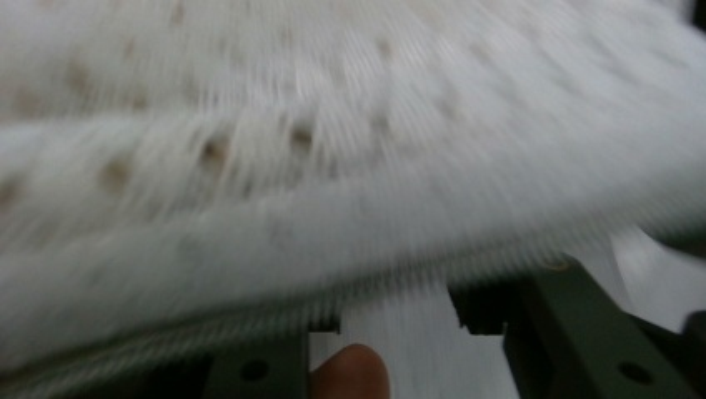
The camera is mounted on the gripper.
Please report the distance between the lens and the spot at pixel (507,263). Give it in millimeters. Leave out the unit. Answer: 73
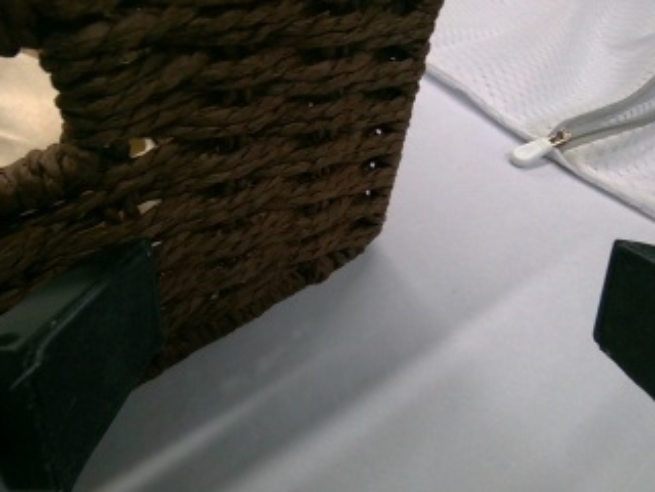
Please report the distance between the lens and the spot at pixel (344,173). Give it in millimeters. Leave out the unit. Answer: 131
